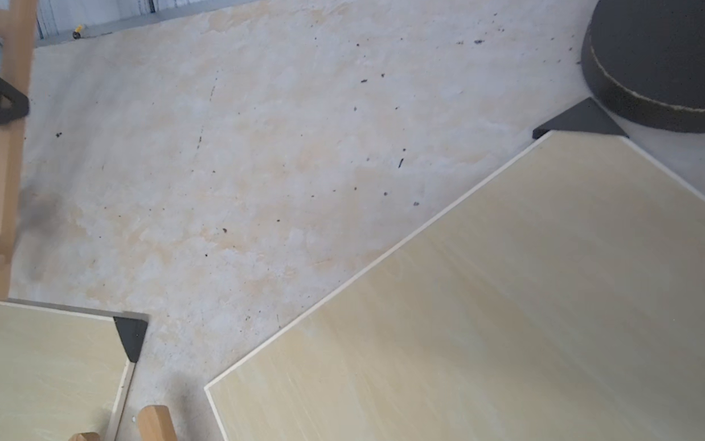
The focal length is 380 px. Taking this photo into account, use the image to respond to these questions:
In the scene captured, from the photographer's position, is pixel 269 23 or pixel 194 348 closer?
pixel 194 348

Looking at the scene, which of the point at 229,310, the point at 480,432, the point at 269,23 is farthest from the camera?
the point at 269,23

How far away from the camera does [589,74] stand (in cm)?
28.6

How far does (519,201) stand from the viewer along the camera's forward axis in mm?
261

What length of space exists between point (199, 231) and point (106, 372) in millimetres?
136

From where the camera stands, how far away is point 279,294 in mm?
273

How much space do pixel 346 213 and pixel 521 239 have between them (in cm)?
11.1

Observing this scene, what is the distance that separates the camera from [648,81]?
0.261m

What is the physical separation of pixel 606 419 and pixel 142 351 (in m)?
0.305

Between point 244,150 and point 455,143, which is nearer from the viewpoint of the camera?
point 455,143

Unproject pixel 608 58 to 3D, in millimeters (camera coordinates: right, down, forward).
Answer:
(144, -83, 273)

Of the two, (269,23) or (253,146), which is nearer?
(253,146)

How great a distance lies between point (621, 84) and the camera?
0.264 m

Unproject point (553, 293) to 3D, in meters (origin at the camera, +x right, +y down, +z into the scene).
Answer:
(0.109, 0.040, 0.234)

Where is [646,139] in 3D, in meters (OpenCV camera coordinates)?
(0.162, -0.039, 0.263)

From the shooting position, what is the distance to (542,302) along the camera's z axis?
0.763 feet

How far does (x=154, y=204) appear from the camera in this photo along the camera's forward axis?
34.4 cm

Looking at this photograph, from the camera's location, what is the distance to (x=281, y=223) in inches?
11.80

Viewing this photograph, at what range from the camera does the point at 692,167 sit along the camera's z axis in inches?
9.88

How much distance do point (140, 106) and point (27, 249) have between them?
19.4 cm

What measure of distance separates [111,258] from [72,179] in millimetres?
130

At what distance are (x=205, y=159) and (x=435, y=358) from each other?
0.841 ft

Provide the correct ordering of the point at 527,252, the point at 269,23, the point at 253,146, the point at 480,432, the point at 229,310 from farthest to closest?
the point at 269,23
the point at 253,146
the point at 229,310
the point at 527,252
the point at 480,432
